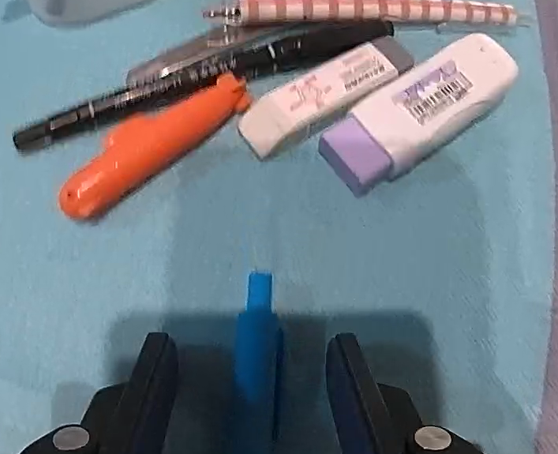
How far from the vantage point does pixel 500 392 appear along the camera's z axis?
0.126 meters

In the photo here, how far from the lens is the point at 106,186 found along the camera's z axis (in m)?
0.133

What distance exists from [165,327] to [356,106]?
8.6 centimetres

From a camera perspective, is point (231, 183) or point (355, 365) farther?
point (231, 183)

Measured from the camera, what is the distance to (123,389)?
9.4 cm

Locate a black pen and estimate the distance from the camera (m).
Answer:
[202, 76], 0.151 m

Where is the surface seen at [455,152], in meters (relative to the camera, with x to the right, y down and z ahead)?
(0.060, -0.025, 0.156)

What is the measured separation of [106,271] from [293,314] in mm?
54

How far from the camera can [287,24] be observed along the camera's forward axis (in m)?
0.164

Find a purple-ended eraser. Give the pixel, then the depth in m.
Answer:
(424,109), 0.142 m

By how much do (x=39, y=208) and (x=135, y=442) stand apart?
89 mm

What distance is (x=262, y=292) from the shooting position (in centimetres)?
12.9

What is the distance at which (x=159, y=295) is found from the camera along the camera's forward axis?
0.430 ft

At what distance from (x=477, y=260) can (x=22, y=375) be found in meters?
0.138

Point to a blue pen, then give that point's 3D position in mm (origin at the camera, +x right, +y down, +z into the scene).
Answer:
(254, 392), at (-6, 40, 114)

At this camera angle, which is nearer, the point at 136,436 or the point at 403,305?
the point at 136,436

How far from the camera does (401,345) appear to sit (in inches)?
5.12

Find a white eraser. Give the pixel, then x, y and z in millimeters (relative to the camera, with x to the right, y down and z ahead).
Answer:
[320, 96], at (13, -40, 148)

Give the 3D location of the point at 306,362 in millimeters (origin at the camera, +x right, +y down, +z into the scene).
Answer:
(8, 36, 127)

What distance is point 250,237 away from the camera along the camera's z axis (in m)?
0.140

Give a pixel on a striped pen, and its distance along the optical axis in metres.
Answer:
(360,7), 0.163 metres

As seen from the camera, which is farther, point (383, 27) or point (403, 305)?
point (383, 27)
